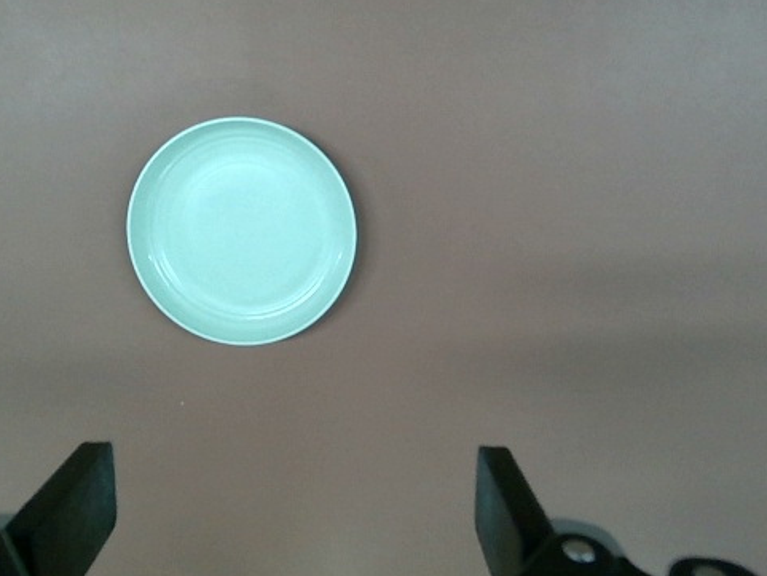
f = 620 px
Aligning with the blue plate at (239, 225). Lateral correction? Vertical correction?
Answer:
Left by 7.7 centimetres, up by 2.3 centimetres
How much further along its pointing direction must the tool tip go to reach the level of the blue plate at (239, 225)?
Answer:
39.5 centimetres
